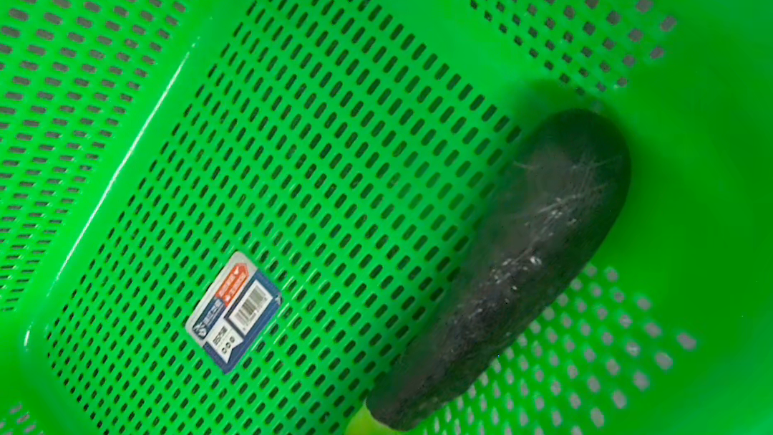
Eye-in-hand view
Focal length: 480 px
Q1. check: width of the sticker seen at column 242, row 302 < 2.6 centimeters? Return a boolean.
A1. False

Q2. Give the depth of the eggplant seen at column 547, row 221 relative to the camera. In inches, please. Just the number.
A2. 6.5

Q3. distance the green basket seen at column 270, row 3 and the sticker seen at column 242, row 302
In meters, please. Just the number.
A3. 0.137

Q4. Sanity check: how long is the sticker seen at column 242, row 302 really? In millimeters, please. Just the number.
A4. 52

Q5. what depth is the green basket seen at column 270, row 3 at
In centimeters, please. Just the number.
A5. 22.8

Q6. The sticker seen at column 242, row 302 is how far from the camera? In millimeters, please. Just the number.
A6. 246

